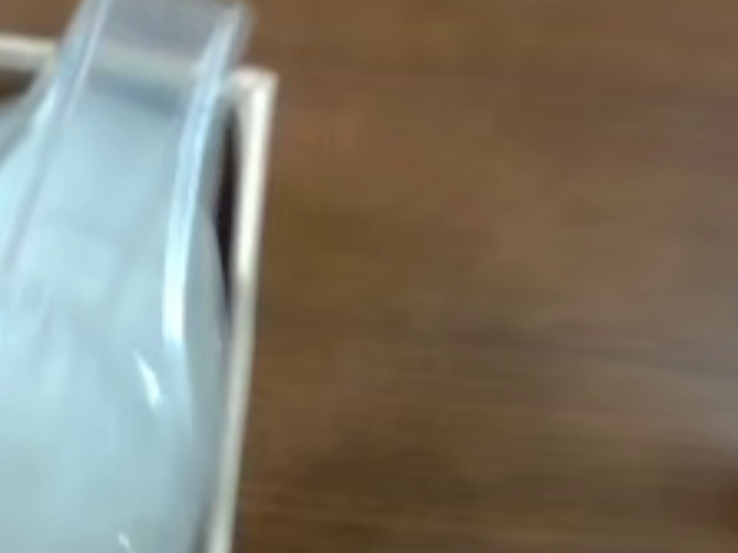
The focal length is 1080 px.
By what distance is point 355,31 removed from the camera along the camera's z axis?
0.266 m

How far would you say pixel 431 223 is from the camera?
10.57 inches

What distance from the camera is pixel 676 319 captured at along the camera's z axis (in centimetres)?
27.9

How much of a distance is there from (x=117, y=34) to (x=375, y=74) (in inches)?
7.05

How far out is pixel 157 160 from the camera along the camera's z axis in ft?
0.311

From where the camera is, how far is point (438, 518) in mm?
267

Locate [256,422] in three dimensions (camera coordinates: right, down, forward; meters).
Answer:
(-0.027, 0.035, 0.258)

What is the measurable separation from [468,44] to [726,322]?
92 millimetres

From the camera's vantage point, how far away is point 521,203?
0.895ft

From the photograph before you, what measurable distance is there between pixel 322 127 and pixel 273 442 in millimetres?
77

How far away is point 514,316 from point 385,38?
7.4 centimetres

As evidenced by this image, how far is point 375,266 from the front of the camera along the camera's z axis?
10.45 inches

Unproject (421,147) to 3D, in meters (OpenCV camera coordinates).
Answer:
(0.012, -0.031, 0.268)

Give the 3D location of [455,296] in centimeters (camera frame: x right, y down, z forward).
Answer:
(1.9, 0.5, 26.9)

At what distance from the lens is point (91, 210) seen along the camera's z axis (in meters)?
0.093

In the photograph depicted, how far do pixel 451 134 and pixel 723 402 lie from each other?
0.092m

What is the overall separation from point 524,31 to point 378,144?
0.147ft

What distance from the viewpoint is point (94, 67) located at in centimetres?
9.1
